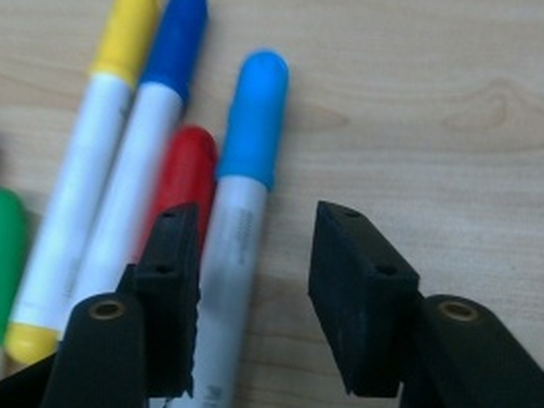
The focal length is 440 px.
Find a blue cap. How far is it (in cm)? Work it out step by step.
Location: (256, 114)
Opposite edges: (229, 112), (281, 122)
Size in the image = √((281 − 229)² + (122 − 112)²) = 53 px
Physical size ≈ 1.6 cm
Distance = focal length × physical size / size in the image = 440 × 1.6 / 53 = 13.3 cm
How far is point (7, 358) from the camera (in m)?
0.12
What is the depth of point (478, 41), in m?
0.15
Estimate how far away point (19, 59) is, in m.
0.17
